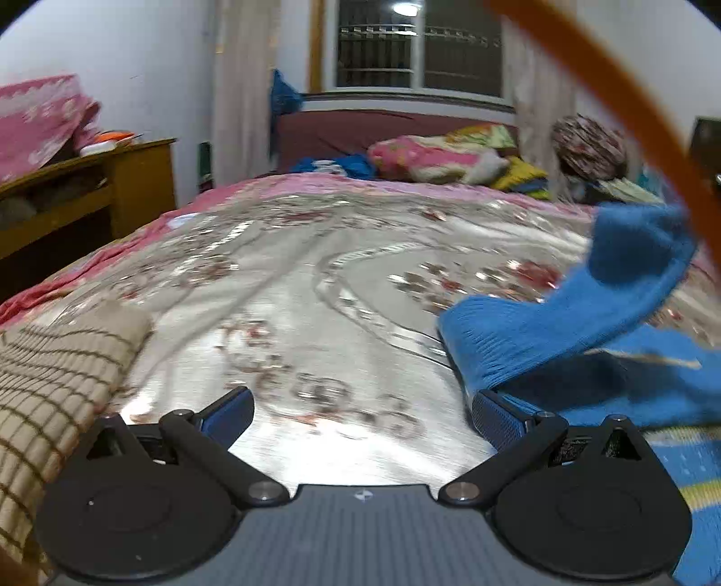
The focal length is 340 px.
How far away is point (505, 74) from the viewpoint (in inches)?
69.96

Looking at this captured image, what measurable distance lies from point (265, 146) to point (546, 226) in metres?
1.95

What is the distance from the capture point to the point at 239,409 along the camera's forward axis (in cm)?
12.2

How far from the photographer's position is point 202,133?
76.60 inches

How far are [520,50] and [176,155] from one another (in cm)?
233.1

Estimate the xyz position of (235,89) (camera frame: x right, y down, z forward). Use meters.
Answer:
(-0.843, -1.481, 1.750)

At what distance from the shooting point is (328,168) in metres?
1.75

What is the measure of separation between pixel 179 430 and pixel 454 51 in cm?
267.0

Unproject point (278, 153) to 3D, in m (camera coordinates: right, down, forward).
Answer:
(-0.575, -1.098, 2.066)

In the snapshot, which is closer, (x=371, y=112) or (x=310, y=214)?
(x=310, y=214)

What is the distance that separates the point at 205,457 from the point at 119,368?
234 mm

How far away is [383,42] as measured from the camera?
6.109 feet

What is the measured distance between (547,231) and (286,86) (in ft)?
6.93

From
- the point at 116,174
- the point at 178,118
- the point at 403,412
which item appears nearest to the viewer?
the point at 403,412

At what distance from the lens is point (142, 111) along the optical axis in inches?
53.14

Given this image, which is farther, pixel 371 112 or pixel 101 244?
pixel 371 112

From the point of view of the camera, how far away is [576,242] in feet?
1.94

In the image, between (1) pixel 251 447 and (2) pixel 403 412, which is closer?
(1) pixel 251 447

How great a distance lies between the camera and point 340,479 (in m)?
0.17

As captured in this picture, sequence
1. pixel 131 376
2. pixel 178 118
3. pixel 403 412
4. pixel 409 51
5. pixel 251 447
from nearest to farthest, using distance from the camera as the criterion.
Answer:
pixel 251 447, pixel 403 412, pixel 131 376, pixel 178 118, pixel 409 51

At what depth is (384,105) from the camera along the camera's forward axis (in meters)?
1.94

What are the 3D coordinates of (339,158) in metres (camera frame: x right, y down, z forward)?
(-0.143, -0.971, 1.949)

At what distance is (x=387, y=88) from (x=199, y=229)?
201.8 centimetres
